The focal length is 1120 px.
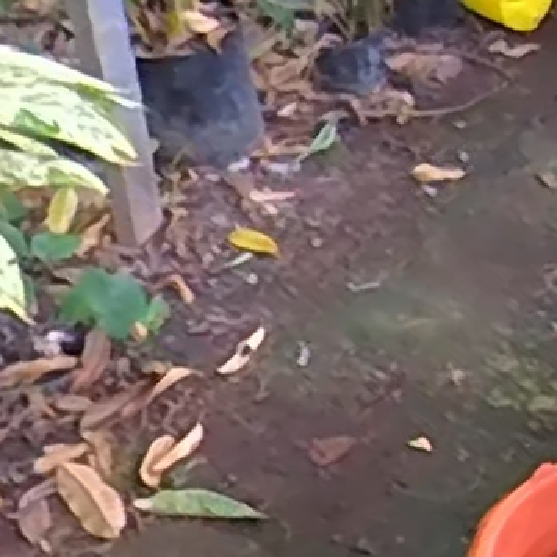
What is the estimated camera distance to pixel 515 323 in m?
1.349

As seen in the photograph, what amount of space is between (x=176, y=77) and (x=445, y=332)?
56.1cm

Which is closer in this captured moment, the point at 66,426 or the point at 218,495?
the point at 218,495

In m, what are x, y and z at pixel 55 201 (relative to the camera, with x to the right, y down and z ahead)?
(-0.310, -0.108, 1.592)

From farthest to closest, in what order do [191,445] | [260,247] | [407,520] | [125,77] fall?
[260,247] → [125,77] → [191,445] → [407,520]

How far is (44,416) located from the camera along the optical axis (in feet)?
4.392

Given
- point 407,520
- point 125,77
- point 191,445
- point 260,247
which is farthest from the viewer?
point 260,247

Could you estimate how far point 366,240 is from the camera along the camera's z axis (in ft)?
5.066

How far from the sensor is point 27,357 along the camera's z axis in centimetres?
139.7

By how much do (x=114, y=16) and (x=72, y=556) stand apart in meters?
0.634

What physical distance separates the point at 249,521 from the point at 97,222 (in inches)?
22.78

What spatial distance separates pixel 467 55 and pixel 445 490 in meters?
1.000

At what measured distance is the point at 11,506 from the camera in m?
1.244

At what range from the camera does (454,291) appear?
4.649 feet

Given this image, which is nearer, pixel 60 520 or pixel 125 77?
pixel 60 520

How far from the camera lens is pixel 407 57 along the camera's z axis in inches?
76.84

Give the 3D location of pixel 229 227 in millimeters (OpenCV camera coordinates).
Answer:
(-69, -72, 1597)

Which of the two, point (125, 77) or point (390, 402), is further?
point (125, 77)

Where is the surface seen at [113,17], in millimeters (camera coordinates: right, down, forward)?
(-197, -313, 1364)

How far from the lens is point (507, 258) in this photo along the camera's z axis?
56.60 inches

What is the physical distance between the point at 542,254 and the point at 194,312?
0.460 meters

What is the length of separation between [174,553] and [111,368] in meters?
0.311

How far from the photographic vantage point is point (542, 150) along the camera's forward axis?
161.6 cm
